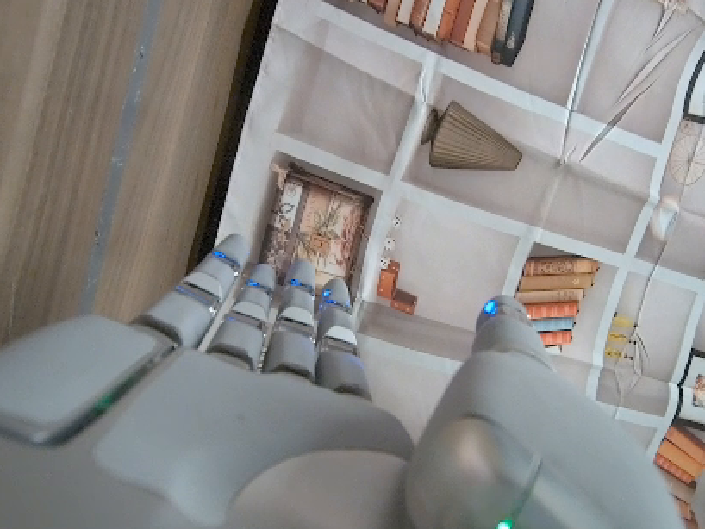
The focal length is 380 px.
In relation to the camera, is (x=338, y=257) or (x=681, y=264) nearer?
(x=338, y=257)

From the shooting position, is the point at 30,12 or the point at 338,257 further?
the point at 338,257

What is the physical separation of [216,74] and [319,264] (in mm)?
217

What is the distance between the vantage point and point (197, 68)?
33.8 centimetres

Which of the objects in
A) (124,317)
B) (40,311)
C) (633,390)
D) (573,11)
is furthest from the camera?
(633,390)

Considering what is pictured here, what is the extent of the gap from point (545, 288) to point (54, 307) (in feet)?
1.78

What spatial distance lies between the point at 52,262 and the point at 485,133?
0.46 meters

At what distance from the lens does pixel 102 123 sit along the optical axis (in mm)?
219

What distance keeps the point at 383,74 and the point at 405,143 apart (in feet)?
0.26

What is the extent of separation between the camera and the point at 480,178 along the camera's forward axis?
0.50 metres

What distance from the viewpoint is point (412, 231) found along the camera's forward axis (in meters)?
0.50

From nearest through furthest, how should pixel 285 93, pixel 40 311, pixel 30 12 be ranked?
pixel 30 12, pixel 40 311, pixel 285 93

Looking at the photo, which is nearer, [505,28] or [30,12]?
[30,12]

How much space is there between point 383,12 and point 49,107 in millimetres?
399

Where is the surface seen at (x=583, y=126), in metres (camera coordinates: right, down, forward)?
(0.310, -0.170, 0.510)

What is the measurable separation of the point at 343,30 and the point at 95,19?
319 millimetres

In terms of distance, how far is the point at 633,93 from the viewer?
0.52 metres

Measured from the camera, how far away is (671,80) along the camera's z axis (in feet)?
1.72

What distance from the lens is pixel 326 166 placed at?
47.5 centimetres

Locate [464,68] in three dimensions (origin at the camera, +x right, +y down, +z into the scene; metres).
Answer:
(0.141, -0.226, 0.482)

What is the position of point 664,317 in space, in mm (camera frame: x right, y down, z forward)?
(464, 74, 551)

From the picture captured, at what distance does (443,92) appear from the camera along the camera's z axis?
477 millimetres

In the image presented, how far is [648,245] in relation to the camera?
538 mm
